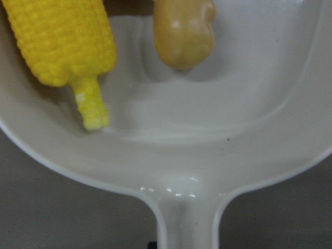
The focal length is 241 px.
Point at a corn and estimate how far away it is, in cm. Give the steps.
Pixel: (57, 41)
Opposite edges: (30, 70), (114, 42)
Apparent size = √((114 - 30)² + (70 - 42)²) = 89 px
Physical size ≈ 5.2 cm
Distance = focal length · physical size / apparent size = 241 · 5.2 / 89 = 14.1 cm
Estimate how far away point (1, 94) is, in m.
0.133
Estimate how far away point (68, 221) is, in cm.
18.8
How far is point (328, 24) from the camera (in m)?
0.180
